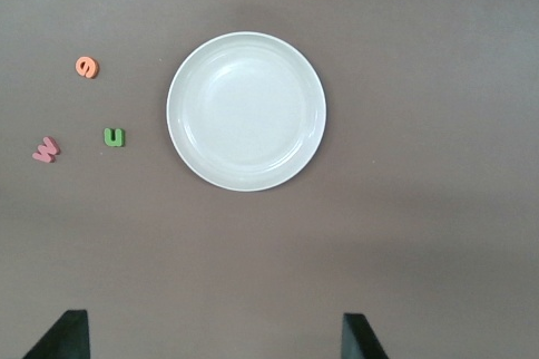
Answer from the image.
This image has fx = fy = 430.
Question: Which way, and how far, should the hand shift sideways to be centered on the plate located at column 246, row 107?
Answer: 1.3 cm right

Question: In the picture from the camera on the wrist, what's the up/down difference between the plate located at column 246, row 107 and the gripper's direction line?
Answer: 8.8 cm up

Question: Along the approach direction, how far must the gripper still advance to reach the plate located at column 246, row 107?
Answer: 40.4 cm

